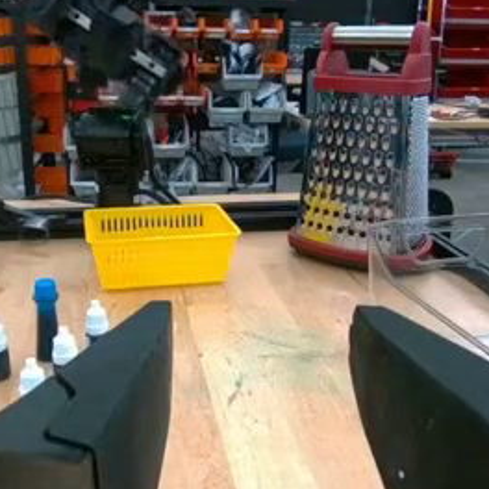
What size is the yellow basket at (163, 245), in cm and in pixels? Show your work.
Real size ≈ 14.0 cm
Opposite edges: (94, 250), (234, 241)
Size in pixels = √((234 - 94)² + (250 - 241)²) = 140 px
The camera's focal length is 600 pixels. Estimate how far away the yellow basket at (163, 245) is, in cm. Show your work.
Distance from the camera = focal length × real size / size in pixels = 600 × 14.0 / 140 = 60.0 cm
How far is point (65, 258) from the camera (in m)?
0.684
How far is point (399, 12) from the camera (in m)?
4.019
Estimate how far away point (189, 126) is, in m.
2.331
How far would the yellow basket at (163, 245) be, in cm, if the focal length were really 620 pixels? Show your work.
Distance from the camera = focal length × real size / size in pixels = 620 × 14.0 / 140 = 62.0 cm
